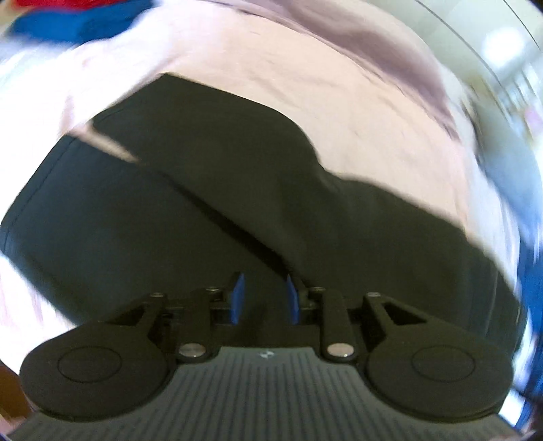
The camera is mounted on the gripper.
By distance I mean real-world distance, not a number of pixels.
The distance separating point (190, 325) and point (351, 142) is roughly 32.8 cm.
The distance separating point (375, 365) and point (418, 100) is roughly 61.8 cm.
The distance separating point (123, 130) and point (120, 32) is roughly 23.4 cm.
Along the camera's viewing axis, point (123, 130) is 21.1 cm out.
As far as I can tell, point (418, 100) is 46.9 cm from the camera.
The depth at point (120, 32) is 27.0 cm.
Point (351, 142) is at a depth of 33.2 cm.
